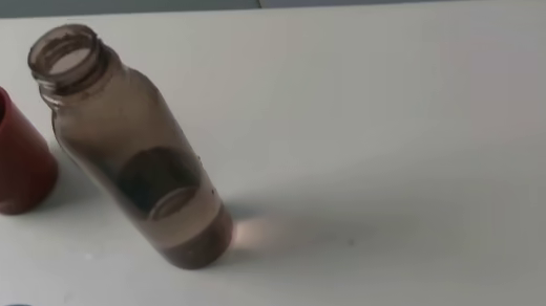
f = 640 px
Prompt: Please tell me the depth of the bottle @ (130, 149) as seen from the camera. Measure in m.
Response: Depth: 0.382 m.

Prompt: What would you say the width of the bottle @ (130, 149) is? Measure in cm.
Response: About 6.4 cm, judging by the image.

